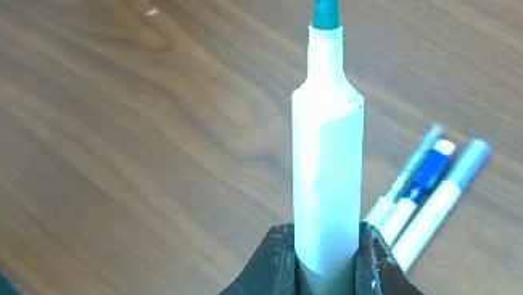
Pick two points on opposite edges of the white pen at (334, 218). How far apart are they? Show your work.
Real size ≈ 1.2 cm
Opposite edges: (293, 218), (359, 218)
Size in the image = 359 − 293 = 66 px
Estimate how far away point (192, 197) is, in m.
0.39
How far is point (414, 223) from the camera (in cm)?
35.6
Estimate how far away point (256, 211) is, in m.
0.38
